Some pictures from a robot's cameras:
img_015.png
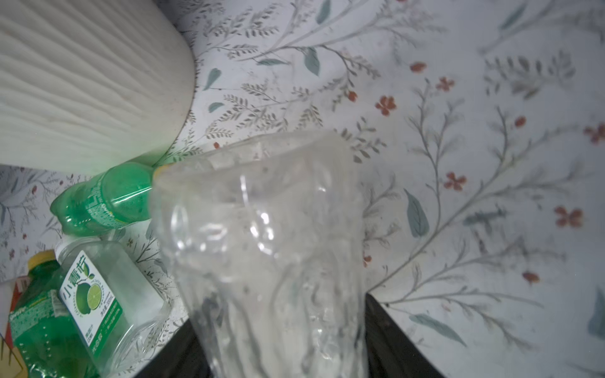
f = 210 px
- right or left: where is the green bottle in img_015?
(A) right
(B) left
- B
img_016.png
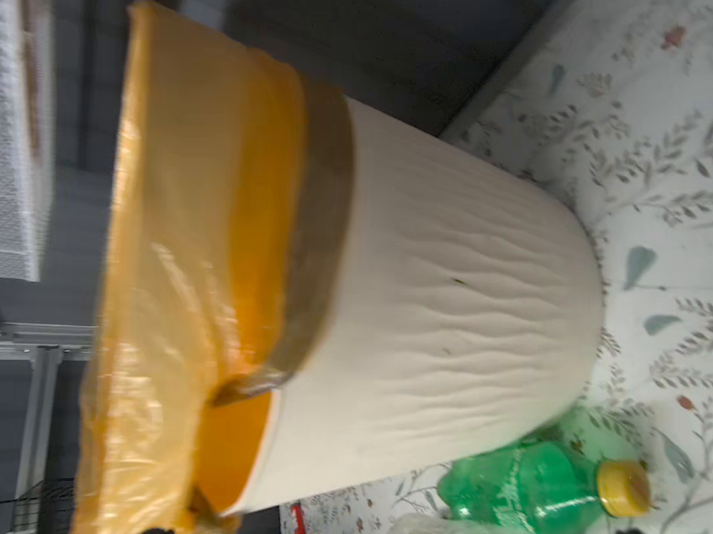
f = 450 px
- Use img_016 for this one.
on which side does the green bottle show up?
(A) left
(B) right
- B
